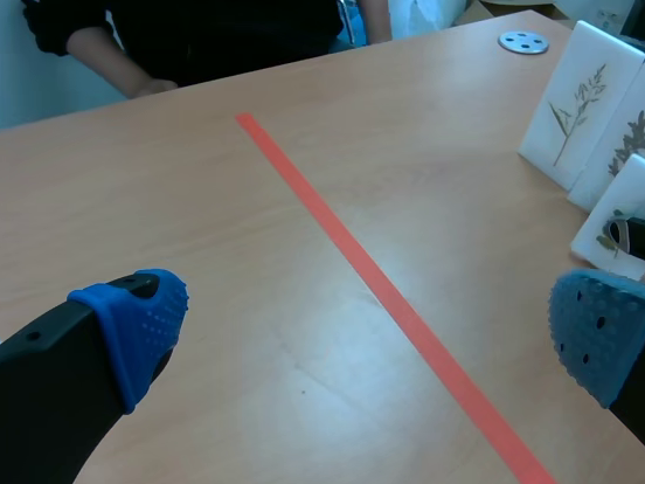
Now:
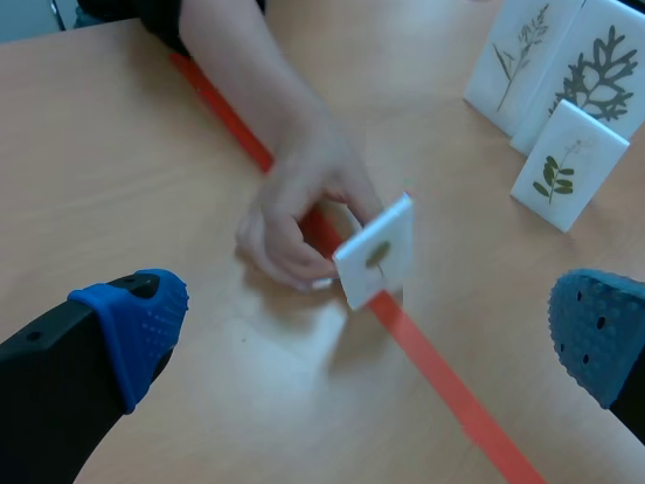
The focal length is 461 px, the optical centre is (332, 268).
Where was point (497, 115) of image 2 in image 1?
[553, 169]
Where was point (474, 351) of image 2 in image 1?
[535, 411]
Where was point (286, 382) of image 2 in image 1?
[343, 434]
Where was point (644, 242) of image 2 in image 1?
out of view
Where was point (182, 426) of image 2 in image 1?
[241, 473]
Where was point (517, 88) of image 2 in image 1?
[574, 143]
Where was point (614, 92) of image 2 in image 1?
out of view
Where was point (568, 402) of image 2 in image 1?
[639, 472]
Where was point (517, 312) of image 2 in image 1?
hidden
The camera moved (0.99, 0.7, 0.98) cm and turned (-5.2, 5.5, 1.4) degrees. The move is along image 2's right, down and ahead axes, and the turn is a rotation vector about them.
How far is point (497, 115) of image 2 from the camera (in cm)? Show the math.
Match in image 1: (553, 169)
Lens distortion: small
Corrected for the turn = (553, 169) rotated by (5.2, -5.5, -1.4) degrees = (502, 124)
Shift in y = 124 - 115 = 9 px, too small to triangulate
Depth ~ 48.3 cm
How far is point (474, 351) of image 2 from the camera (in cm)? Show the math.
Match in image 1: (535, 411)
Lens distortion: small
Corrected for the turn = (535, 411) rotated by (5.2, -5.5, -1.4) degrees = (483, 358)
Shift in x = 483 - 474 = 9 px, too small to triangulate
Depth ~ 32.9 cm
